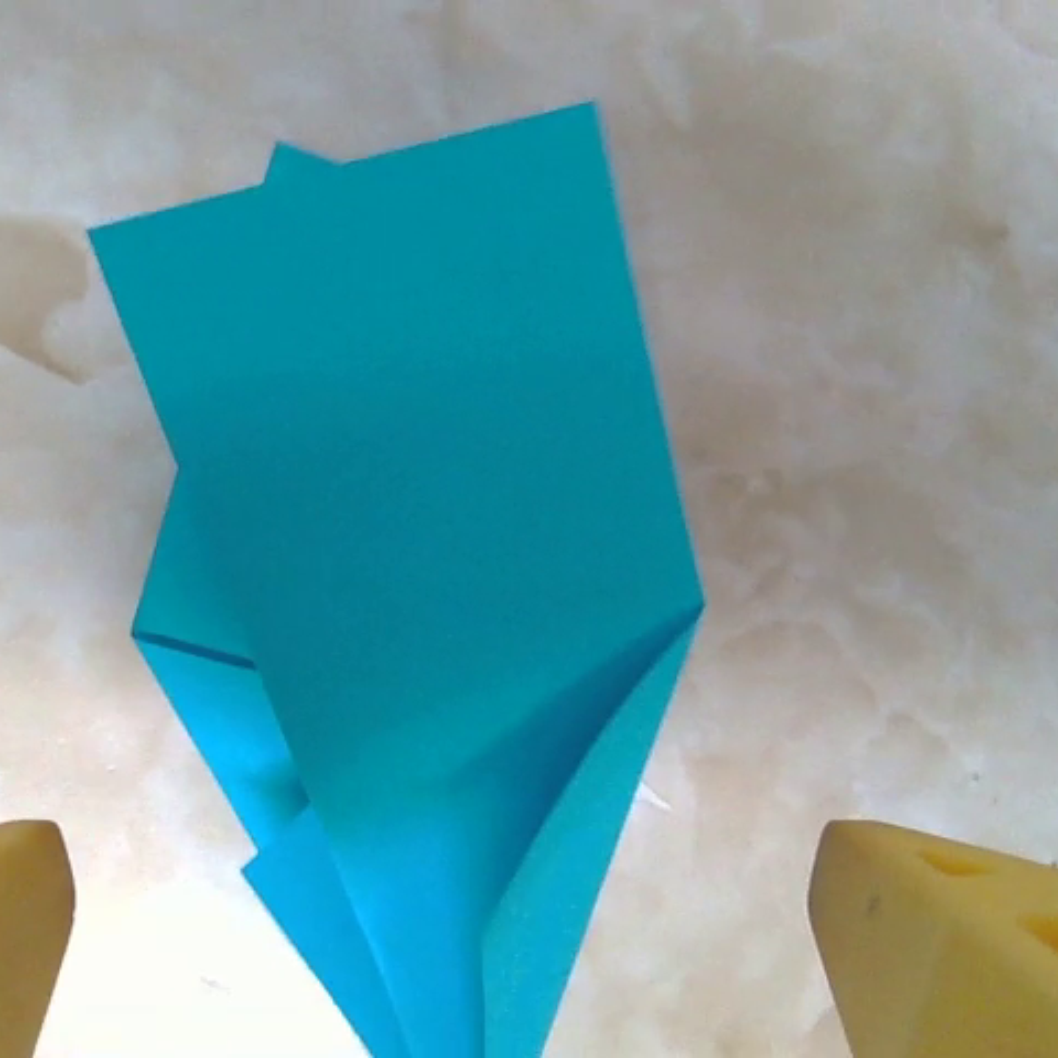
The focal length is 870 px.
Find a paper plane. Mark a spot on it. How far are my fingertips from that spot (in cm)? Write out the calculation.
Where the fingertips would meet: pixel (444, 866), depth ≈ 9.3 cm
Paper plane: pixel (439, 598), depth ≈ 14.1 cm
Forward = object depth - fingertip depth = 14.1 - 9.3 = 4.8 cm
Right of the fingertips ≈ -0.1 cm
Down from the fingertips ≈ -2.6 cm
Distance = sqrt(forward^2 + right^2 + down^2) = sqrt(4.8^2 + (-0.1)^2 + (-2.6)^2) = 5.5 cm
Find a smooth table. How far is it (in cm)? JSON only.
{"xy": [924, 331], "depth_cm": 19.9}
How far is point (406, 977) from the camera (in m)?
0.149
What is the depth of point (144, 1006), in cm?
16.2
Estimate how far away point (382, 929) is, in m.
0.144
